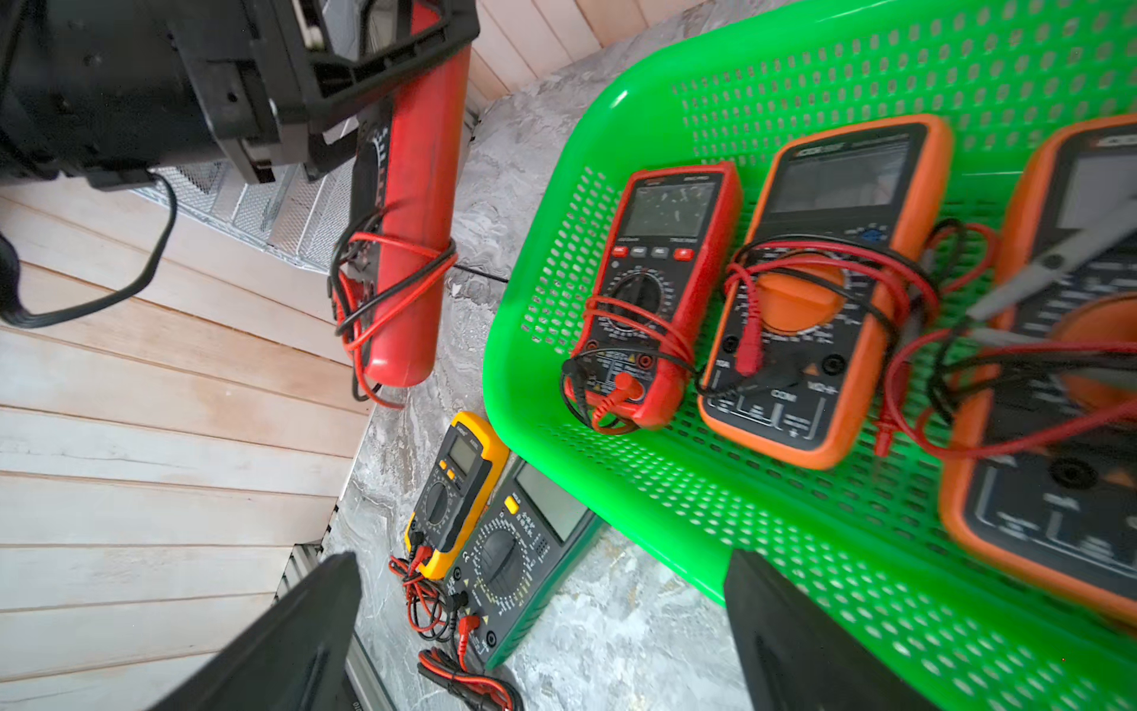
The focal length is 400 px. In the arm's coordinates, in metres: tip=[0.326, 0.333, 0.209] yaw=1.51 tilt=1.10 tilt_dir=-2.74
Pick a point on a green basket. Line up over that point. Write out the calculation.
Green basket: at (1016, 67)
Spot straight below the gripper: (702, 571)
Error right in the image ~ 0.155 m
Error up in the image ~ 0.186 m
Image right, in the arm's axes = (cos(yaw), sin(yaw)) = (cos(1.51), sin(1.51)) = (0.061, 0.998)
Image up, in the arm's axes = (-sin(yaw), cos(yaw)) = (-0.998, 0.061)
Move = error right * image right + error up * image up = 0.155 * (0.061, 0.998) + 0.186 * (-0.998, 0.061) = (-0.176, 0.166) m
Target = tip + move = (0.326, 0.333) + (-0.176, 0.166) = (0.150, 0.499) m
Distance to move = sqrt((-0.176)**2 + 0.166**2) = 0.242 m
Lined up before the move (within 0.02 m)? 0.242 >= 0.02, so no
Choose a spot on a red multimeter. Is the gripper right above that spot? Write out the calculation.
Red multimeter: at (681, 205)
Spot straight below the gripper: (702, 571)
Error right in the image ~ 0.006 m (as if seen from straight overhead; perspective puts the point's pixel left of the landing spot)
Error up in the image ~ 0.206 m
Image right, in the arm's axes = (cos(yaw), sin(yaw)) = (cos(1.51), sin(1.51)) = (0.061, 0.998)
Image up, in the arm's axes = (-sin(yaw), cos(yaw)) = (-0.998, 0.061)
Move = error right * image right + error up * image up = 0.006 * (0.061, 0.998) + 0.206 * (-0.998, 0.061) = (-0.205, 0.019) m
Target = tip + move = (0.326, 0.333) + (-0.205, 0.019) = (0.121, 0.352) m
Distance to move = sqrt((-0.205)**2 + 0.019**2) = 0.206 m
Lined up (within 0.02 m)? 0.206 >= 0.02, so no
